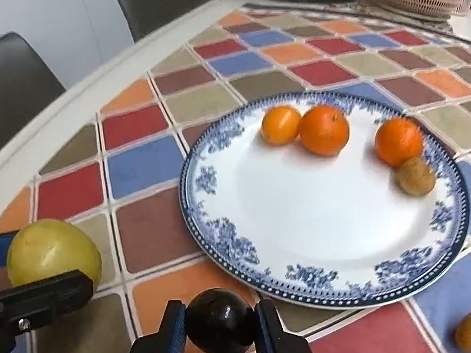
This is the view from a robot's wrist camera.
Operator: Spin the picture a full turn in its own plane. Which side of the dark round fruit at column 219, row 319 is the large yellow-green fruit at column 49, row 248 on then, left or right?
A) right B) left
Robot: B) left
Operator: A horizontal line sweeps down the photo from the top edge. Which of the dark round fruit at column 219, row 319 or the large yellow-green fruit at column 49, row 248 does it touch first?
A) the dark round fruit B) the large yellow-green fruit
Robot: B) the large yellow-green fruit
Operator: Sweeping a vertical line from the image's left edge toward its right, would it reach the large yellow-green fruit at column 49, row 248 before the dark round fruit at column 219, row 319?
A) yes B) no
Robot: A) yes
